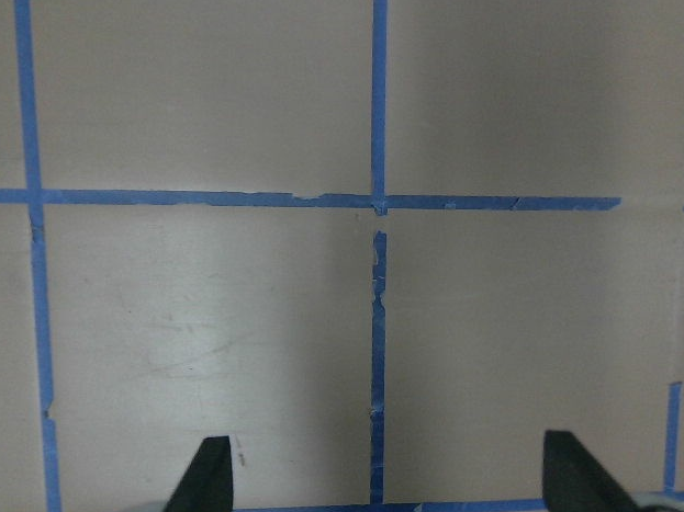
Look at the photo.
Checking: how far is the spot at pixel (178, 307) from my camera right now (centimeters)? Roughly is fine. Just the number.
37
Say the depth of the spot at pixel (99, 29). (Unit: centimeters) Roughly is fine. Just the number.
34
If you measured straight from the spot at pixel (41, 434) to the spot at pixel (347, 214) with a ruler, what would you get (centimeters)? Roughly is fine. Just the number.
28
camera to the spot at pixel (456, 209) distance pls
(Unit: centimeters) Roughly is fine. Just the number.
38
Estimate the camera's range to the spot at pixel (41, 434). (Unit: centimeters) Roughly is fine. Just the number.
38
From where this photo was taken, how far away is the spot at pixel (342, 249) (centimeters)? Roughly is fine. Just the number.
38
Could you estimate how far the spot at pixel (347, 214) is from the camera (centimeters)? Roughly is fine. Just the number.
37
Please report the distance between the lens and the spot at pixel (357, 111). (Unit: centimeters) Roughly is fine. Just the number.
36
